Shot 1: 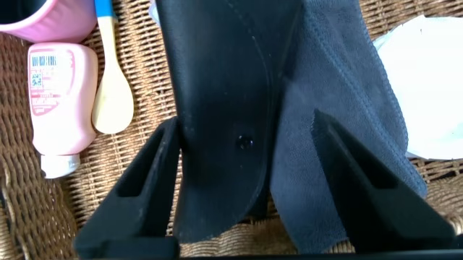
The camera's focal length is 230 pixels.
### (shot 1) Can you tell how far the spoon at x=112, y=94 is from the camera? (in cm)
20.8 cm

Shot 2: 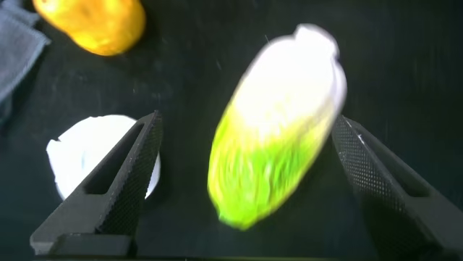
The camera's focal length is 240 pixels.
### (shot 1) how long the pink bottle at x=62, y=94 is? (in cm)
10.5 cm

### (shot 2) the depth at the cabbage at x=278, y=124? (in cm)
17.7 cm

